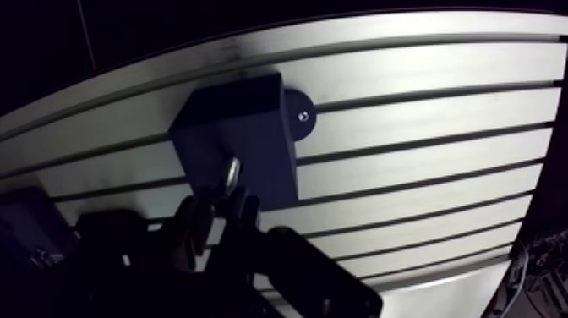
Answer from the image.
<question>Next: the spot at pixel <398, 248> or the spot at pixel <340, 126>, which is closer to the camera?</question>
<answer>It looks like the spot at pixel <340, 126> is nearer.</answer>
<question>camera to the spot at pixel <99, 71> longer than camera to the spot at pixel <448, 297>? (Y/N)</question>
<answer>N</answer>
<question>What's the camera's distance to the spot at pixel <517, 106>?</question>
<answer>The spot at pixel <517, 106> sits about 26.1 centimetres away.</answer>
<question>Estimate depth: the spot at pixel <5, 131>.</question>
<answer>27.3 centimetres, roughly.</answer>
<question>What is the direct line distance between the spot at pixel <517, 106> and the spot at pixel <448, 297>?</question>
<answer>I'd say 31.8 centimetres.</answer>
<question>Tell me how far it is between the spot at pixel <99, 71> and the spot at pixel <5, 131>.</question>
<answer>Close to 16.4 centimetres.</answer>
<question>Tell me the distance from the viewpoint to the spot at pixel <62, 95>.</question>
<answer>I'd estimate 25.5 centimetres.</answer>
